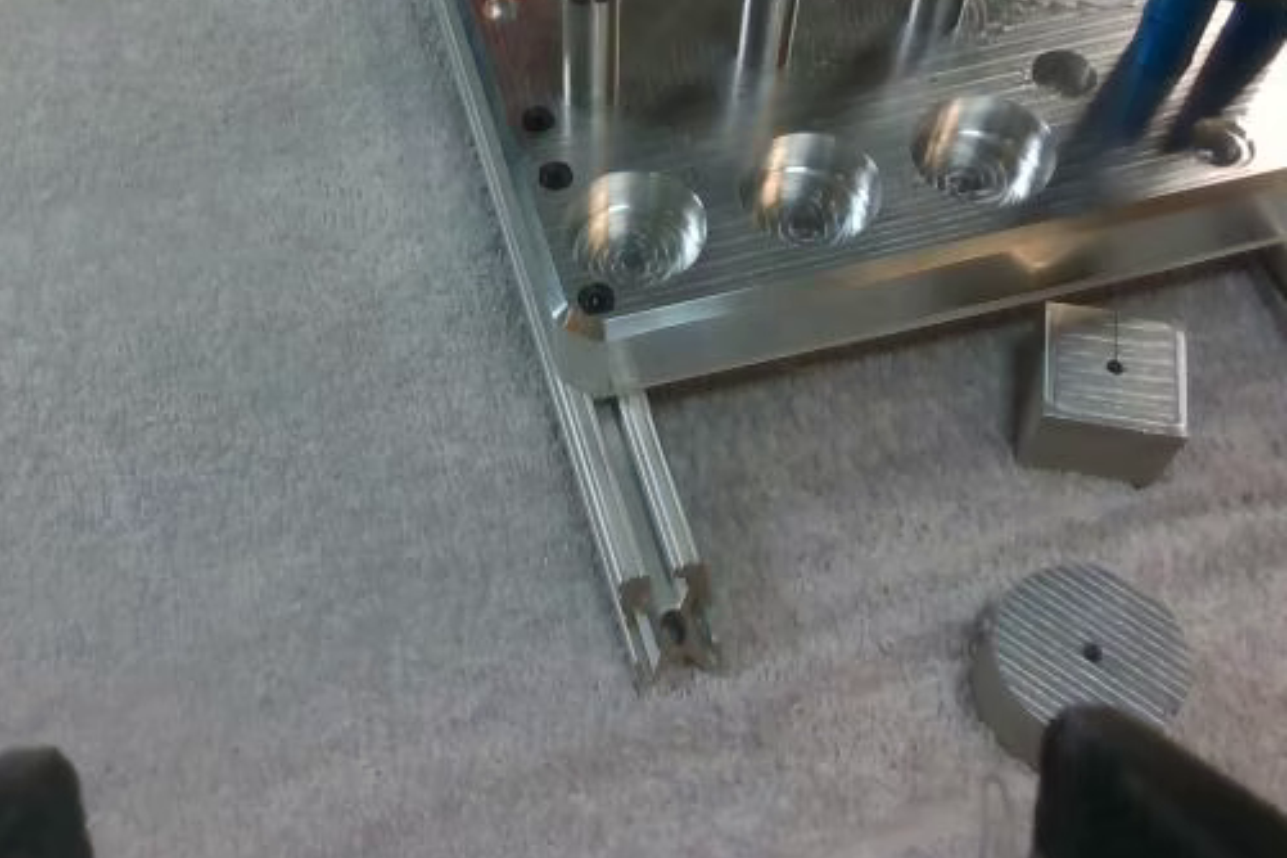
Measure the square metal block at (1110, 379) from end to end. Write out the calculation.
Real span ≈ 4.5 cm
Edges: (1095, 474), (1121, 320)
Span in the image = √((1121 - 1095)² + (474 - 320)²) = 156 px
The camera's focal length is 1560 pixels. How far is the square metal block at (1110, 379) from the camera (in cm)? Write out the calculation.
Depth = focal length × real span / span in the image = 1560 × 4.5 / 156 = 45.0 cm
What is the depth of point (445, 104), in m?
0.548
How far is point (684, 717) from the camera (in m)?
0.425
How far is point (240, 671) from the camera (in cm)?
43.9
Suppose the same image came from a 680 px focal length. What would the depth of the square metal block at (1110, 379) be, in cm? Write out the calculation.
Depth = focal length × real span / span in the image = 680 × 4.5 / 156 = 19.6 cm
